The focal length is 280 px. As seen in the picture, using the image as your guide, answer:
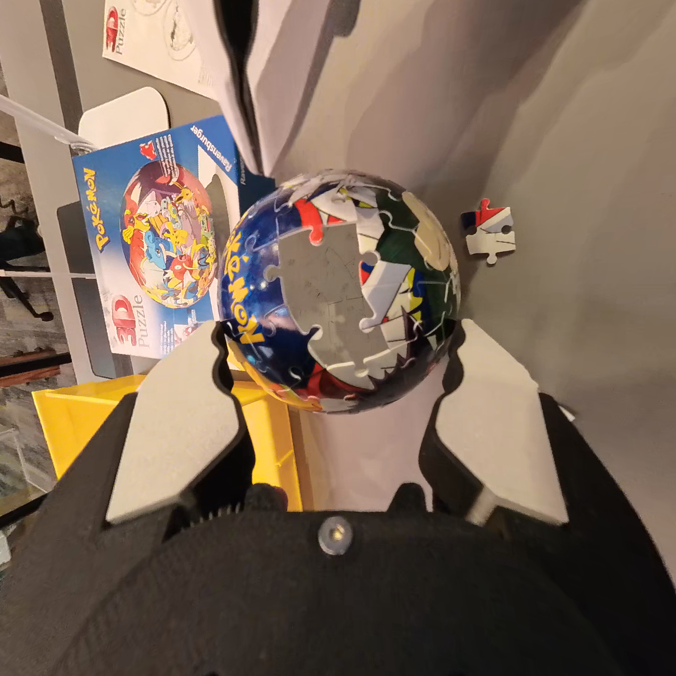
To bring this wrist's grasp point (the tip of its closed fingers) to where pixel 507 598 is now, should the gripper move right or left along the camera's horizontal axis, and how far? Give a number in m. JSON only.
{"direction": "right", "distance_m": 0.025}

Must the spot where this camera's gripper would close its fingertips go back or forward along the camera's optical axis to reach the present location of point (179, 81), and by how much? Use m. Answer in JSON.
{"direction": "forward", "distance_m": 0.124}

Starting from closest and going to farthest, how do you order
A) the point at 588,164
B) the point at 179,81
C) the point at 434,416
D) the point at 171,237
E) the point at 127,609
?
the point at 127,609, the point at 434,416, the point at 588,164, the point at 171,237, the point at 179,81

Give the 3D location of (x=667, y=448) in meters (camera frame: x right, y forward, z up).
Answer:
(0.191, 0.165, -0.064)

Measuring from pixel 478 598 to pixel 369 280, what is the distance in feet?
0.279

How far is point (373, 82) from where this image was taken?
0.196 meters

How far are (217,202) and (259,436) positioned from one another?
0.619 feet

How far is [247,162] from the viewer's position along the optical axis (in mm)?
98

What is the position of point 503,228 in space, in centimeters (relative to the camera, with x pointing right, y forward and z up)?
(10.4, 17.9, 6.9)

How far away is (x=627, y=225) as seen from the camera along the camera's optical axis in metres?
0.154

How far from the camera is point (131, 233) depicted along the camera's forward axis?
10.16 inches

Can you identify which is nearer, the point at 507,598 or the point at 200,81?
the point at 507,598

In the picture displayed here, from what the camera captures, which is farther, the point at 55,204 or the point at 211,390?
the point at 55,204

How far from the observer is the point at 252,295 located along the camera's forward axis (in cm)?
10.9

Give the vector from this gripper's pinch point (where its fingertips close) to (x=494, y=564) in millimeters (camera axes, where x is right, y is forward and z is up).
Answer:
(25, -97, -47)

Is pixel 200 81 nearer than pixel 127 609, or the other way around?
pixel 127 609

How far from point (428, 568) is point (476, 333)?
0.274ft

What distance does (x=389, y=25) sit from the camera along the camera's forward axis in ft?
0.606

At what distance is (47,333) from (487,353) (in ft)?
9.764

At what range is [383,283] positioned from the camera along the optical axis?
10.3 cm

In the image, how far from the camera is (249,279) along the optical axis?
0.110 m

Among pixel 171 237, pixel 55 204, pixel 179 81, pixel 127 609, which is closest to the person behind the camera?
pixel 127 609

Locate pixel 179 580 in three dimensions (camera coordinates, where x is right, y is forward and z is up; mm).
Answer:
(-24, 44, -37)

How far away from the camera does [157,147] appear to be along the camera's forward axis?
22.6cm

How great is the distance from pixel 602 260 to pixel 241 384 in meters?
0.294

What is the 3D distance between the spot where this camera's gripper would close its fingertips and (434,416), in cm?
7.9

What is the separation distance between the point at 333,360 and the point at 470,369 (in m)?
0.048
